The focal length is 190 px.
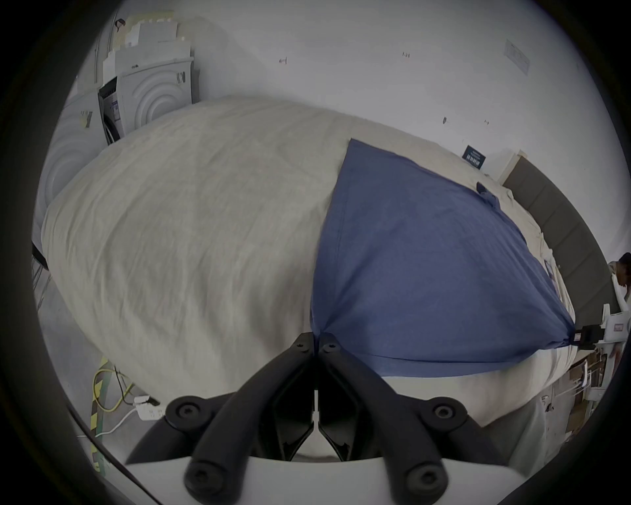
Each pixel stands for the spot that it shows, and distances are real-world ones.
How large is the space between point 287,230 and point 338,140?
0.358 meters

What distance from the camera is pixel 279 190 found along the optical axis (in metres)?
0.261

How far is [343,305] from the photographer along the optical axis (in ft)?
0.538

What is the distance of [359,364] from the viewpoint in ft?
0.241

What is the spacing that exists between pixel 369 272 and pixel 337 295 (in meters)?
0.044

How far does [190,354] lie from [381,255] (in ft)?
0.716

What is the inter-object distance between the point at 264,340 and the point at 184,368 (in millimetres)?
80

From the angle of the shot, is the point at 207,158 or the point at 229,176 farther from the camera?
the point at 207,158

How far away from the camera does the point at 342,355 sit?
0.264 feet

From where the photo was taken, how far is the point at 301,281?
18.3cm

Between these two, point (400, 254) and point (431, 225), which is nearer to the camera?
point (400, 254)

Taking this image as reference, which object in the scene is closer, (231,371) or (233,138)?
(231,371)

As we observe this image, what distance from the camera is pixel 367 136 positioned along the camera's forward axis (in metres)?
0.518

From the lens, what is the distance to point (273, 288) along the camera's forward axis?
17.3 cm

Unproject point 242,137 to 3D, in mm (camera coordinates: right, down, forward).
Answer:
(-176, -275, 364)

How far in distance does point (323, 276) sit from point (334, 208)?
0.105m

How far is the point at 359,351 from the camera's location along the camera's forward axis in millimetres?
141

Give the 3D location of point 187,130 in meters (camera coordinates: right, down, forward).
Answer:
(-0.378, -0.363, 0.383)

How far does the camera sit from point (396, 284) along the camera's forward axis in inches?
7.29

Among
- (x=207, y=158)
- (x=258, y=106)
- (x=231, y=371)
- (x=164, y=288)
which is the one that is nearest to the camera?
(x=231, y=371)

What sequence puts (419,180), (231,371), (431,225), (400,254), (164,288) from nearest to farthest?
(231,371) → (164,288) → (400,254) → (431,225) → (419,180)

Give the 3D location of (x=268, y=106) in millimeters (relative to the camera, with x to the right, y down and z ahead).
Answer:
(-212, -650, 641)

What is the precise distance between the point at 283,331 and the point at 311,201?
0.179 meters
